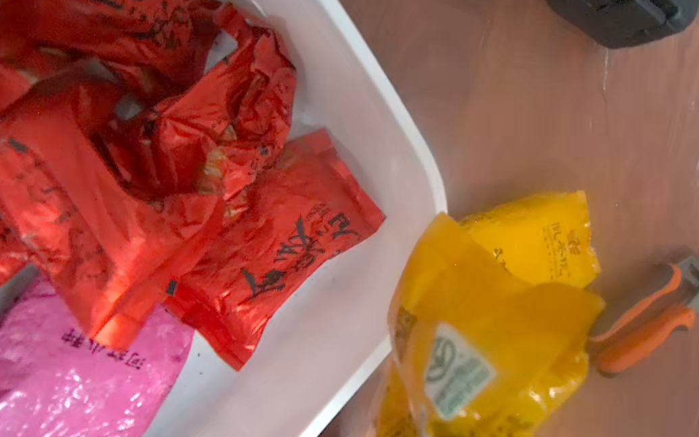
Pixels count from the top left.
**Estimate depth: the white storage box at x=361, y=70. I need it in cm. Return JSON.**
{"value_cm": 16.9}

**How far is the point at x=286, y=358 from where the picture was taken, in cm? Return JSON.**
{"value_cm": 21.7}

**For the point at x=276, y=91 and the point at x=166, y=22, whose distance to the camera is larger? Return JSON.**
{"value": "point at x=276, y=91"}

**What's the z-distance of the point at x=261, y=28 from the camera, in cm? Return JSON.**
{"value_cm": 18.1}

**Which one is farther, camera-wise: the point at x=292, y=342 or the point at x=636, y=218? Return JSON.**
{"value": "point at x=636, y=218"}

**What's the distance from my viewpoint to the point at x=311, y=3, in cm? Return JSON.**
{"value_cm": 16.2}

